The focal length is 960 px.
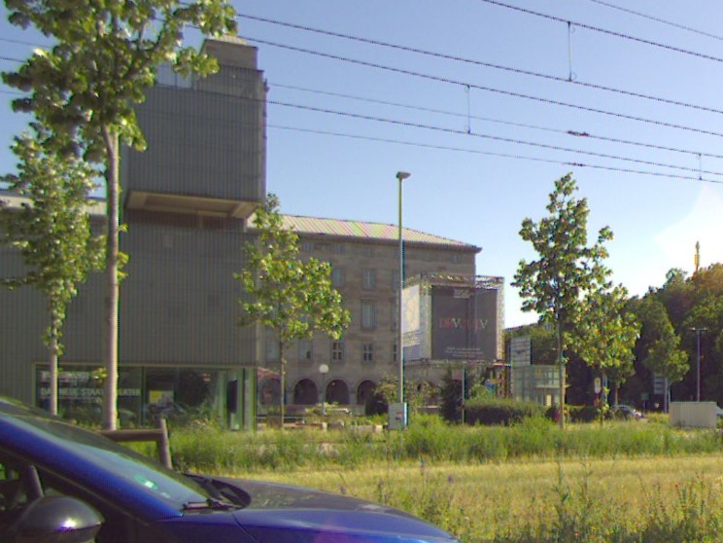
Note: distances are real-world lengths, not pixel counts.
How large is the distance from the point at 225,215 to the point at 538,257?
2277 cm

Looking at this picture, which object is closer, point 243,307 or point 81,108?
point 81,108

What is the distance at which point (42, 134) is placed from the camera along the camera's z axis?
7320 mm

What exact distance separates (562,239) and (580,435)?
13.7 feet

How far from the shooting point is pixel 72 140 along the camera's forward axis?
7590mm

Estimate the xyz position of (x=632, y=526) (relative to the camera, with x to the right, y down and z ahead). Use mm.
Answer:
(2320, 2120, 7904)

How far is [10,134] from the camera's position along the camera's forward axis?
685 inches

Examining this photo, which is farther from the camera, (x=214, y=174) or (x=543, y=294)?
(x=214, y=174)

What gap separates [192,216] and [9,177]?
2387cm

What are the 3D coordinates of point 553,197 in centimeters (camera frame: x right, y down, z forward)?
(415, -157, 2065)

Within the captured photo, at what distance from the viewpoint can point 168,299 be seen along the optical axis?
3725cm

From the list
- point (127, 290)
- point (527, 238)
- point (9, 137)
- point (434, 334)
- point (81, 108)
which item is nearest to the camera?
point (81, 108)

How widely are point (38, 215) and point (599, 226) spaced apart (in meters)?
11.0

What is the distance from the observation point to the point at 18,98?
707 cm

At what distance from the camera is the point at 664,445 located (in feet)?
60.9

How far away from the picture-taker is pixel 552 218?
20650 mm

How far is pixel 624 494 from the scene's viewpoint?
35.8ft

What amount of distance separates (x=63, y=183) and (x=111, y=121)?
1068cm

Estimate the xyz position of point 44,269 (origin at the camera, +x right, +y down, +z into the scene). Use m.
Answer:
(-5.03, 0.03, 17.24)

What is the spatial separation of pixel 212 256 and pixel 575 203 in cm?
2006

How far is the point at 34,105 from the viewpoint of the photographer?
7233mm

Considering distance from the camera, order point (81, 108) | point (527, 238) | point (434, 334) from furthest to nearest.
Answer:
point (434, 334) > point (527, 238) > point (81, 108)

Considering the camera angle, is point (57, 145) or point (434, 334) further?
point (434, 334)
